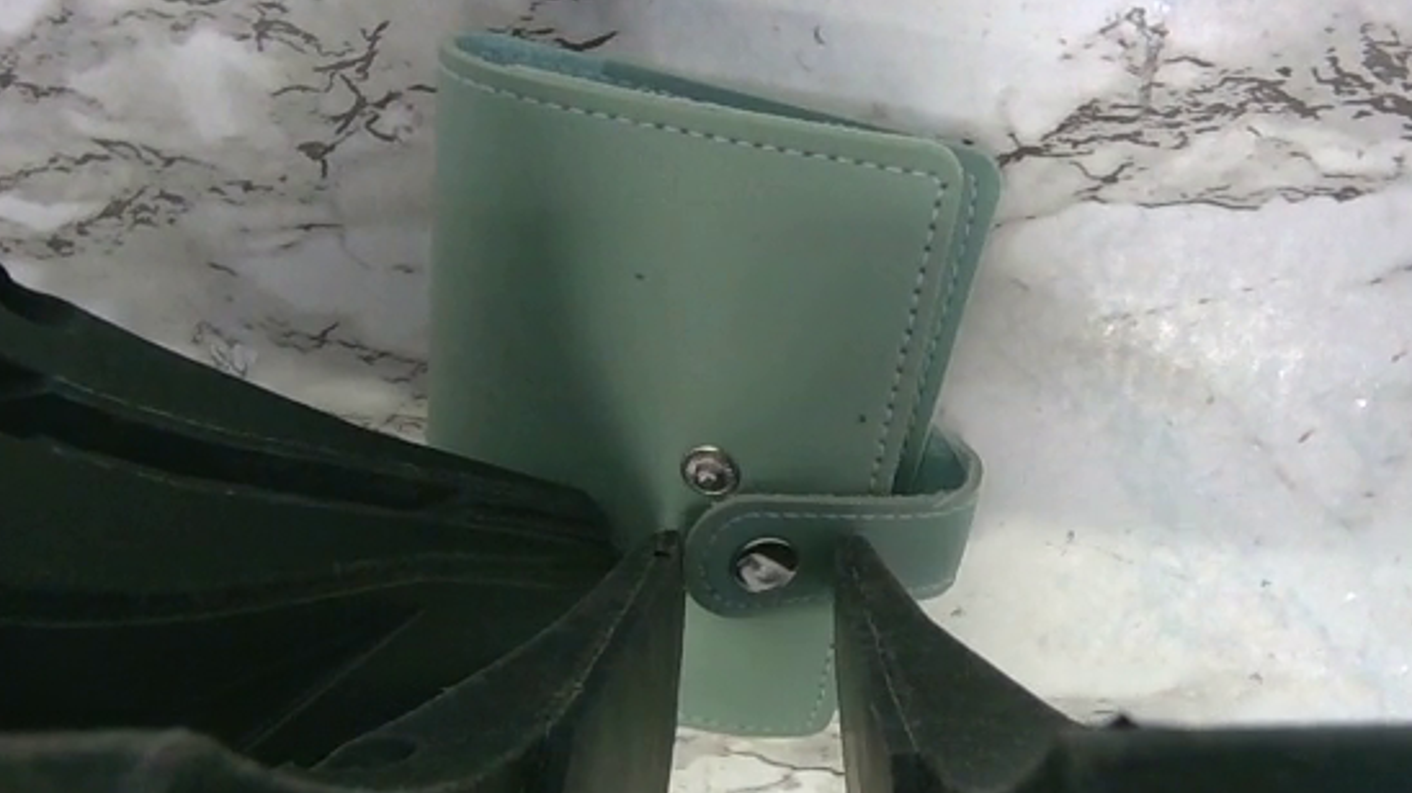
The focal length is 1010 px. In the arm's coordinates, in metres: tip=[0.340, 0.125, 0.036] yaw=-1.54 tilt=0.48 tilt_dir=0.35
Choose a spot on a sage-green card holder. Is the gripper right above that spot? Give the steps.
Sage-green card holder: pixel (699, 287)
Where the gripper would land: (757, 560)
Gap right in the image: about -0.007 m
Gap up in the image: about 0.042 m
Image right, in the arm's axes = (cos(yaw), sin(yaw)) = (cos(-1.54), sin(-1.54)) = (0.031, -1.000)
Image up, in the arm's axes = (-sin(yaw), cos(yaw)) = (1.000, 0.031)
Move = gap right * image right + gap up * image up = -0.007 * (0.031, -1.000) + 0.042 * (1.000, 0.031) = (0.042, 0.008) m
New position = tip + move = (0.340, 0.125) + (0.042, 0.008) = (0.382, 0.133) m
Length of the move = sqrt(0.042^2 + 0.008^2) = 0.043 m
Lined up (within 0.02 m)? 0.043 >= 0.02, so no
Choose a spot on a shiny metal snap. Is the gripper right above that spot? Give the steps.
Shiny metal snap: pixel (769, 562)
Where the gripper would land: (757, 560)
Gap right in the image: about 0.001 m
Gap up in the image: about 0.000 m
Image right, in the arm's axes = (cos(yaw), sin(yaw)) = (cos(-1.54), sin(-1.54)) = (0.031, -1.000)
Image up, in the arm's axes = (-sin(yaw), cos(yaw)) = (1.000, 0.031)
Move = gap right * image right + gap up * image up = 0.001 * (0.031, -1.000) + 0.000 * (1.000, 0.031) = (0.000, -0.001) m
New position = tip + move = (0.340, 0.125) + (0.000, -0.001) = (0.340, 0.124) m
Length of the move = sqrt(0.000^2 + (-0.001)^2) = 0.001 m
Lined up (within 0.02 m)? 0.001 < 0.02, so yes
